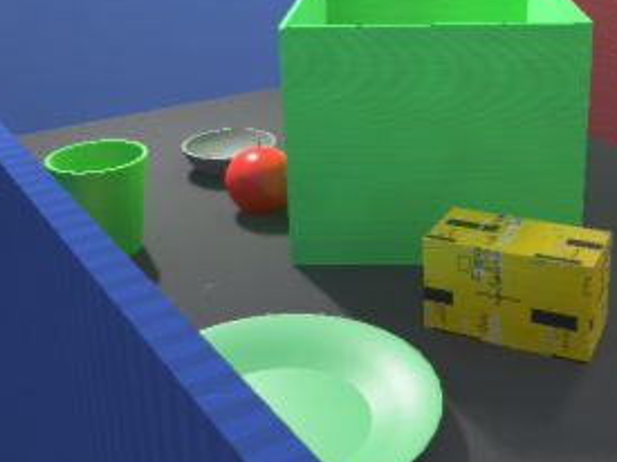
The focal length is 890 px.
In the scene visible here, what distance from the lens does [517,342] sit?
672mm

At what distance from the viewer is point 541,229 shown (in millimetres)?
679

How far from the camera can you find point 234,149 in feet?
3.576

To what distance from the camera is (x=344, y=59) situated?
2.420 ft

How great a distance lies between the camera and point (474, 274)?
0.668 meters

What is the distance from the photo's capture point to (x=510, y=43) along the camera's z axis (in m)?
0.716

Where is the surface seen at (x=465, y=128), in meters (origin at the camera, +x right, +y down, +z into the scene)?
(0.135, -0.087, 0.751)

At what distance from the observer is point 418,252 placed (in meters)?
0.804

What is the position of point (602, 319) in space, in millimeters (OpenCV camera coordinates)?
(226, 68, 683)

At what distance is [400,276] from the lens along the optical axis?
79.0 centimetres

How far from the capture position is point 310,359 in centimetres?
66.6
